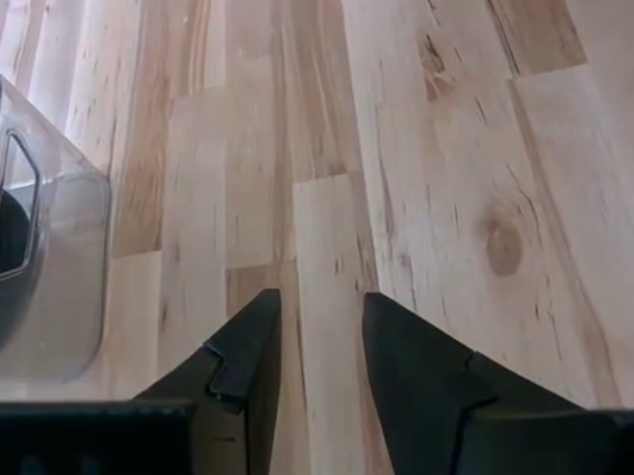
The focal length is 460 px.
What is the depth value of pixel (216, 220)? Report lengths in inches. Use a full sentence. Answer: Pixel (216, 220) lies at roughly 11 in from the camera.
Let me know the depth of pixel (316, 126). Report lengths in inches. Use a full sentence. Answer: Relative to the camera, pixel (316, 126) sits at a depth of 11 in.
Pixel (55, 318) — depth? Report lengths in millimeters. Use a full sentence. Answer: From where the picture was taken, pixel (55, 318) is about 286 mm away.
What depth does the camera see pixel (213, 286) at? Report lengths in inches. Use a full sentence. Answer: The distance between the lens and pixel (213, 286) is 11 in.
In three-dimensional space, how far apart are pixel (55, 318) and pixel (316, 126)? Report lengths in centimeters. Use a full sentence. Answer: The direct distance between pixel (55, 318) and pixel (316, 126) works out to 21 cm.
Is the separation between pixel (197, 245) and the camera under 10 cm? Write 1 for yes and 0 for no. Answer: 0
